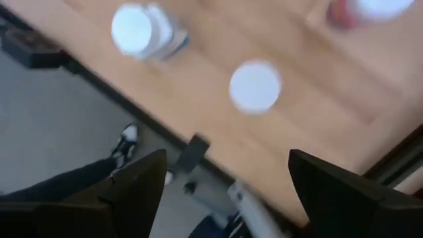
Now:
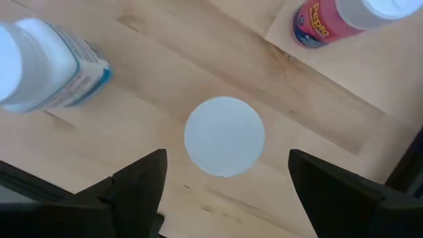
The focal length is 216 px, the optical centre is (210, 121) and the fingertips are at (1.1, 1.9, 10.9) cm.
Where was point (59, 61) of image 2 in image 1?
[165, 33]
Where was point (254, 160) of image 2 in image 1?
[271, 106]
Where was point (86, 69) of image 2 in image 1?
[176, 37]
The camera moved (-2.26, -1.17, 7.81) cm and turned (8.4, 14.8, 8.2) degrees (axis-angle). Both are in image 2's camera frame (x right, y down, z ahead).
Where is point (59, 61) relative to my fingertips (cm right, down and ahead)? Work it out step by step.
Match in image 1: (165, 33)
Lens distortion: small
Without the rotation = (165, 33) rotated by (-8.4, -14.8, -8.2) degrees = (95, 73)
Shift in x = 95 − 59 = 36 px
Pixels from centre = 95 − 210 = -115 px
Depth = (focal length × move right − pixels from centre × move ahead) ÷ shift = (216 × (-2.26) − (-115) × 7.81) ÷ 36 = (-488.16 − (-898.15)) ÷ 36 = 409.99 ÷ 36 = 11.4 cm
Right of the camera = (x − centre x) × depth ÷ focal length = (59 − 210) × 11.4 ÷ 216 = -8.0 cm
Down from the camera = (y − centre y) × depth ÷ focal length = (61 − 121) × 11.4 ÷ 216 = -3.2 cm
From the fingertips = (right, down, depth) − fingertips = (-8.0, -3.2, 11.4) − (1.1, 1.9, 10.9) = (-9.1, -5.1, 0.5) cm
Between the fingers? no
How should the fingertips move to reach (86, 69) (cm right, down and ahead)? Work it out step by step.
Match in image 1: (176, 37)
Lens distortion: small
Without the rotation = (176, 37) rotated by (-8.4, -14.8, -8.2) degrees = (108, 76)
Shift in x = 108 − 86 = 22 px
Pixels from centre = 108 − 210 = -102 px
Depth = (focal length × move right − pixels from centre × move ahead) ÷ shift = (216 × (-2.26) − (-102) × 7.81) ÷ 22 = (-488.16 − (-796.62)) ÷ 22 = 308.46 ÷ 22 = 14.0 cm
Right of the camera = (x − centre x) × depth ÷ focal length = (86 − 210) × 14.0 ÷ 216 = -8.0 cm
Down from the camera = (y − centre y) × depth ÷ focal length = (69 − 121) × 14.0 ÷ 216 = -3.4 cm
From the fingertips = (right, down, depth) − fingertips = (-8.0, -3.4, 14.0) − (1.1, 1.9, 10.9) = (-9.1, -5.3, 3.1) cm
Between the fingers? no
